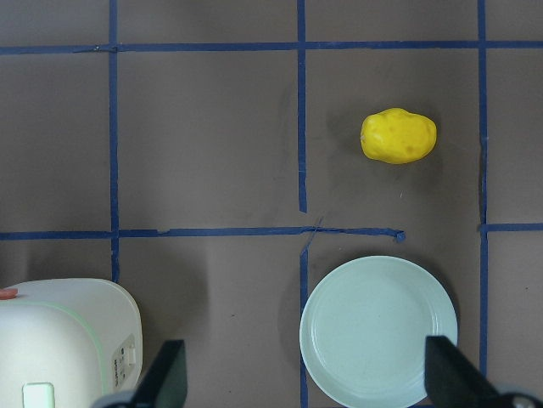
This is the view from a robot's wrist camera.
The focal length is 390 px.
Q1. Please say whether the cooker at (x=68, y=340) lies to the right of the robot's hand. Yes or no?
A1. no

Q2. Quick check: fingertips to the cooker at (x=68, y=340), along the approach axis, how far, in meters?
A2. 0.18 meters more.

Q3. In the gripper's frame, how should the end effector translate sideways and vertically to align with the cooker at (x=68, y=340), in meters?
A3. Shift 0.19 meters to the left and 0.08 meters down.

